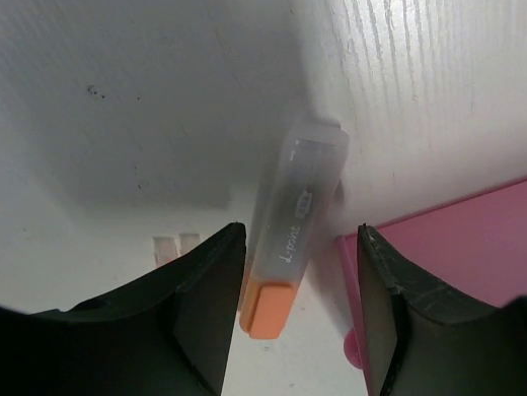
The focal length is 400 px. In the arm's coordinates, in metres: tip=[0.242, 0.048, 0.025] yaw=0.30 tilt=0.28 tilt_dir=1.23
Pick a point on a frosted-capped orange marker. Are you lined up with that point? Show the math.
Frosted-capped orange marker: at (315, 148)
Where the gripper would land: (296, 217)
Gap right in the image: about 0.009 m
Gap up in the image: about 0.025 m
Image right, in the arm's axes = (cos(yaw), sin(yaw)) = (cos(0.30), sin(0.30)) = (0.955, 0.296)
Image up, in the arm's axes = (-sin(yaw), cos(yaw)) = (-0.296, 0.955)
Move = gap right * image right + gap up * image up = 0.009 * (0.955, 0.296) + 0.025 * (-0.296, 0.955) = (0.001, 0.027) m
Goal = tip + move = (0.242, 0.048) + (0.001, 0.027) = (0.243, 0.075) m
Length of the move = sqrt(0.001^2 + 0.027^2) = 0.027 m
Lined up (within 0.02 m)? 0.027 >= 0.02, so no
